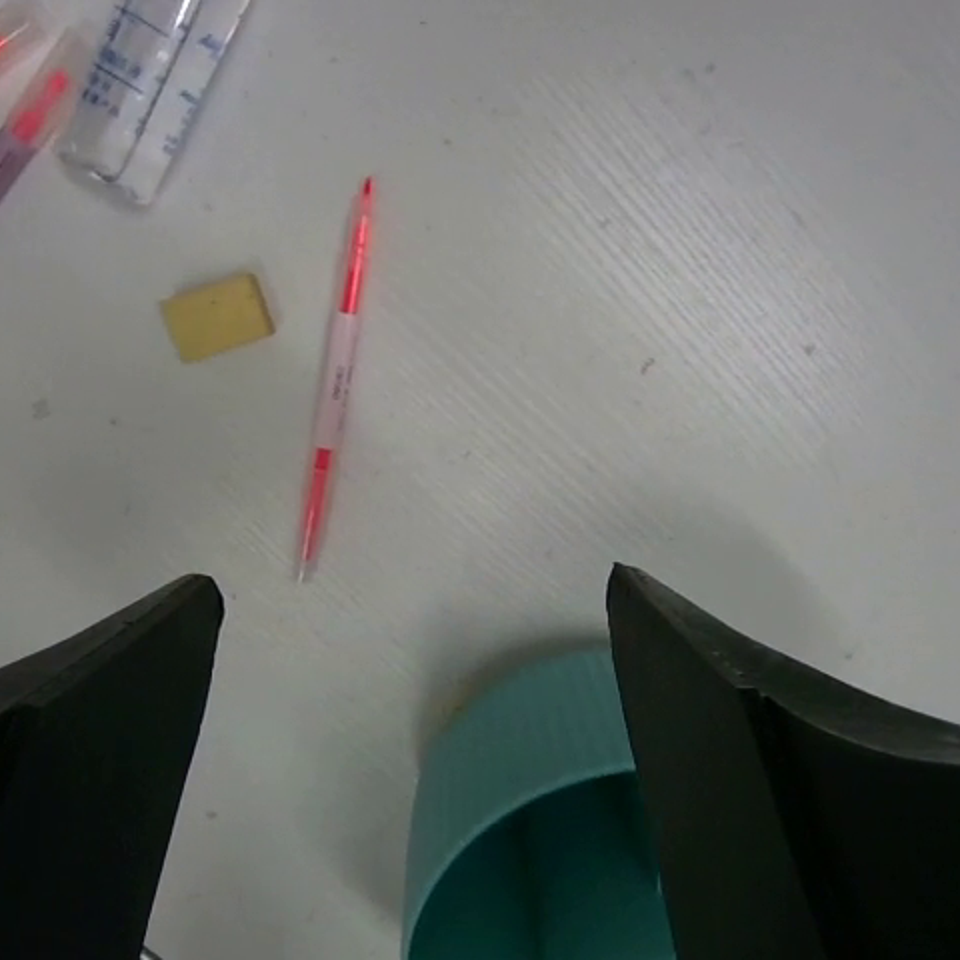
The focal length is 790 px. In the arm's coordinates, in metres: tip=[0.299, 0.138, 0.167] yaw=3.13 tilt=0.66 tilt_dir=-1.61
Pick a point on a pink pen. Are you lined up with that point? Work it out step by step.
Pink pen: at (345, 329)
Going straight down, the gripper lands at: (421, 453)
Offset right in the picture ≈ -0.027 m
Offset up in the picture ≈ 0.046 m
Picture right, in the arm's axes = (cos(yaw), sin(yaw)) = (cos(3.13), sin(3.13)) = (-1.000, 0.012)
Picture up, in the arm's axes = (-sin(yaw), cos(yaw)) = (-0.012, -1.000)
Move = offset right * picture right + offset up * picture up = -0.027 * (-1.000, 0.012) + 0.046 * (-0.012, -1.000) = (0.026, -0.046) m
New position = tip + move = (0.299, 0.138) + (0.026, -0.046) = (0.325, 0.092) m
Distance to move = sqrt(0.026^2 + (-0.046)^2) = 0.053 m
Lined up (within 0.02 m)? 0.053 >= 0.02, so no
